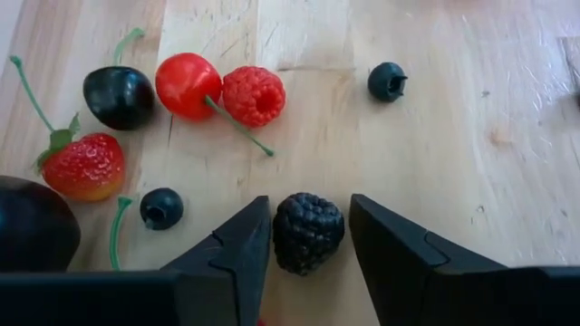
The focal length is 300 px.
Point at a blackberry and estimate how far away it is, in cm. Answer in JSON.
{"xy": [308, 230], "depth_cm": 9.5}
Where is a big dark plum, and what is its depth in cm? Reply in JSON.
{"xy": [32, 227], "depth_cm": 8.8}
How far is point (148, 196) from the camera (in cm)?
10.8
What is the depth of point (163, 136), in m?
0.124
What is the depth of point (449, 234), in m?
0.106
